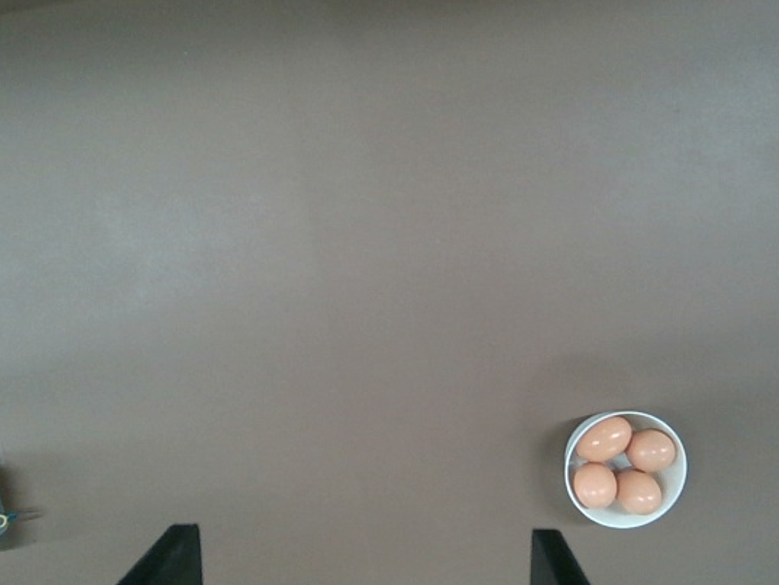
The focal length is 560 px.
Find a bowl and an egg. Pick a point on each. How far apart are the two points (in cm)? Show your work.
Bowl: at (612, 516), depth ≈ 55.3 cm
Egg: at (605, 439), depth ≈ 54.7 cm
Difference in the image plane ≈ 7.8 cm
Depth difference = 55.3 - 54.7 = 0.6 cm
Straight-line distance = sqrt(difference in the image plane^2 + depth difference^2) = sqrt(7.8^2 + 0.6^2) = 7.8 cm
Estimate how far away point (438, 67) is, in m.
0.55
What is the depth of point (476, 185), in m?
0.56
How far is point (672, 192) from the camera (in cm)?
55.7
